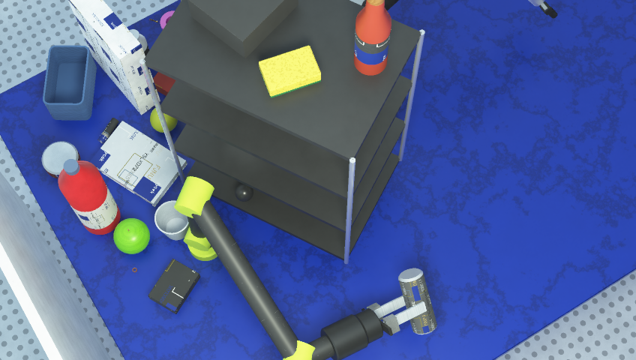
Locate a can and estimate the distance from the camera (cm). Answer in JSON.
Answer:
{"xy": [58, 157], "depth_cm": 243.5}

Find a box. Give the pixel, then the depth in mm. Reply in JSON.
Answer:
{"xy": [115, 50], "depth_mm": 2255}

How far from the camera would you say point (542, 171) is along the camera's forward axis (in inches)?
96.49

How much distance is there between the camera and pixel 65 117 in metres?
2.492

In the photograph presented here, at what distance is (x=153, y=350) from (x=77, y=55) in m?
0.739

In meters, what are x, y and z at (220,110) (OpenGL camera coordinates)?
(-0.191, 0.136, -2.067)

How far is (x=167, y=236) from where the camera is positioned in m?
2.382

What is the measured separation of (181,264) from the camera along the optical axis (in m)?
2.345

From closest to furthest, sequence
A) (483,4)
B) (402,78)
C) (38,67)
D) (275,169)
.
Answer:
(402,78), (275,169), (483,4), (38,67)

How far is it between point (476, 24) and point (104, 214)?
1016 mm

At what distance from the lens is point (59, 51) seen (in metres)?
2.504

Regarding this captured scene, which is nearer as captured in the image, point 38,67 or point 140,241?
point 140,241

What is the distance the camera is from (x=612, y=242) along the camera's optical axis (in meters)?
2.386

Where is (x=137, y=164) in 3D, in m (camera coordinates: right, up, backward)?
(-0.419, 0.036, -2.440)

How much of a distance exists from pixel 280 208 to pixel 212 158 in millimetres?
242

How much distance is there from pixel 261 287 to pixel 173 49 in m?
0.509

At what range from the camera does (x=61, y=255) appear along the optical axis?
3.074 metres

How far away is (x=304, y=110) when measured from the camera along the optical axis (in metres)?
1.849

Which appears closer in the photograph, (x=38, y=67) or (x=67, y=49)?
(x=67, y=49)
